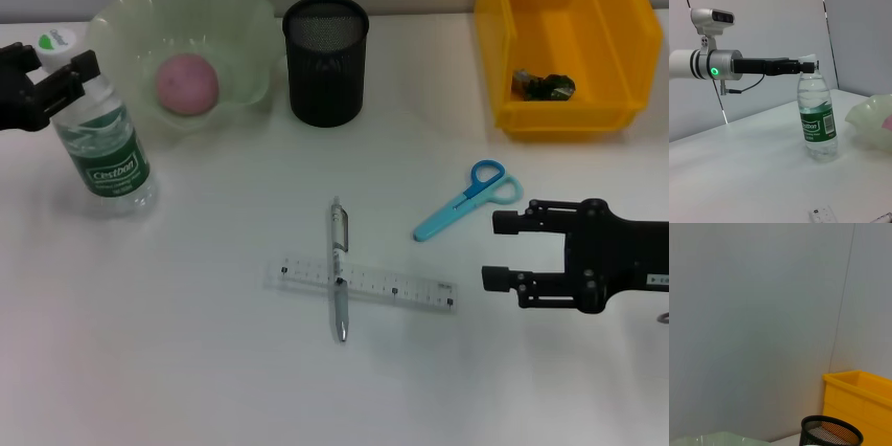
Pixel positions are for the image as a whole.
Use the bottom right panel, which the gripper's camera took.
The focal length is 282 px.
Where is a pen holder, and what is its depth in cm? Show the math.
Location: (831, 432)
Edges: (801, 430), (858, 430)
Span in pixels = 858 - 801 = 57 px
Real span ~ 8.4 cm
Depth = focal length * real span / span in pixels = 282 * 8.4 / 57 = 41.6 cm
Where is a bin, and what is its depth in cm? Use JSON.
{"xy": [859, 399], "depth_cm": 54.1}
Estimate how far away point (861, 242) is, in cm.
60.1
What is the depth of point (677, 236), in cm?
36.0
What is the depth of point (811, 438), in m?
0.371
